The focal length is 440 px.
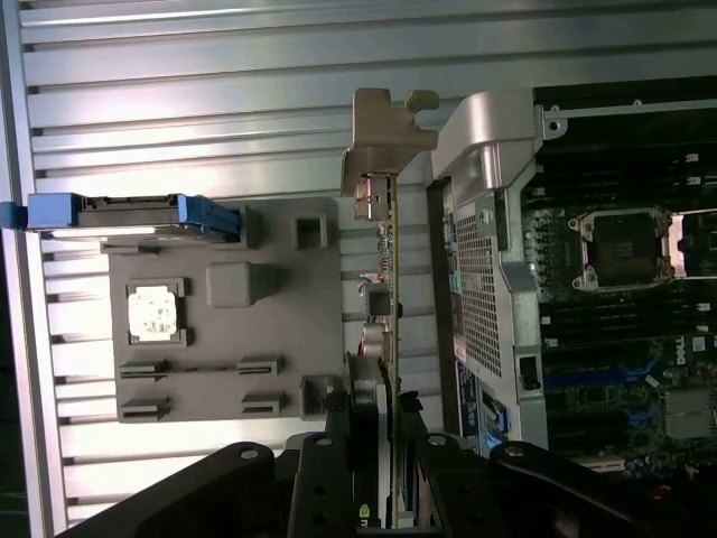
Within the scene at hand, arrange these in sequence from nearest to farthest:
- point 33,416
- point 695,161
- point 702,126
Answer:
1. point 702,126
2. point 695,161
3. point 33,416

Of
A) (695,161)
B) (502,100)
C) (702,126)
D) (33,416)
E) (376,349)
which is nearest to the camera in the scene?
(376,349)

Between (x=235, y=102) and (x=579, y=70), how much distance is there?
13.08 inches

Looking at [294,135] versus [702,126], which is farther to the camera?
[294,135]

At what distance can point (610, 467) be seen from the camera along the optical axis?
40.5 centimetres

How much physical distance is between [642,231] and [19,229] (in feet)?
1.62

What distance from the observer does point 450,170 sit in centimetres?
33.9

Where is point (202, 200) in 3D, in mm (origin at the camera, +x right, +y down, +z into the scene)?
(-97, -47, 277)

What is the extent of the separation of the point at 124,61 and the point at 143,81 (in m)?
0.03

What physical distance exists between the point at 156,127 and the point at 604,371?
485mm

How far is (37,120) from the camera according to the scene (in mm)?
419

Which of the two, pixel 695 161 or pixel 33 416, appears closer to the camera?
pixel 695 161

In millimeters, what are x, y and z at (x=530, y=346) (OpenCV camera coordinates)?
(102, 43, 259)

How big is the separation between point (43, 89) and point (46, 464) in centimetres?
36.5

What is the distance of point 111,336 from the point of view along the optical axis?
422 mm

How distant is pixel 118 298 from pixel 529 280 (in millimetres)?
362

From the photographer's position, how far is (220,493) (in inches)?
3.48

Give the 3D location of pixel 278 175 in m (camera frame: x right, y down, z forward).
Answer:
(-0.076, -0.095, 0.422)

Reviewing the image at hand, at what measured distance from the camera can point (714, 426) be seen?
414 millimetres

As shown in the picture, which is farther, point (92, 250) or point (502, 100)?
point (92, 250)

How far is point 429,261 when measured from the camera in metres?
0.42

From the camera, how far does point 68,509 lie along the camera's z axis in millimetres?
431

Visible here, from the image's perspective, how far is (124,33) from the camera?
0.42 meters
